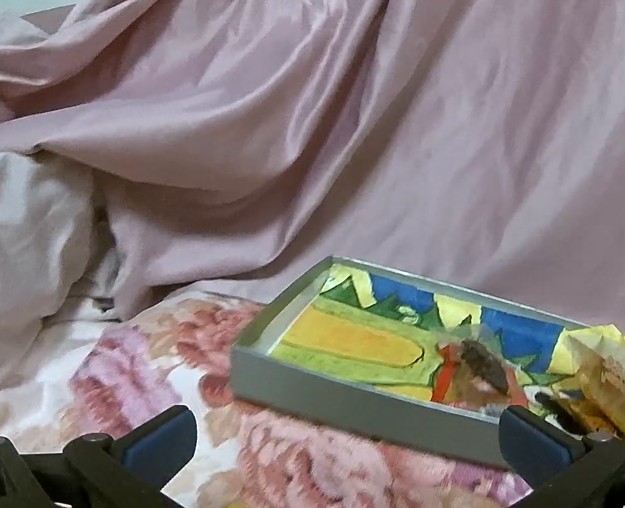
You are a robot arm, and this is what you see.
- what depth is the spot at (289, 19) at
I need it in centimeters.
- That's 46.3 centimeters.
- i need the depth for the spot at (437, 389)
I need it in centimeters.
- 32.6 centimeters or so.
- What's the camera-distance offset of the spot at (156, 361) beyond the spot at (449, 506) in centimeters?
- Estimated 6.3 centimeters.
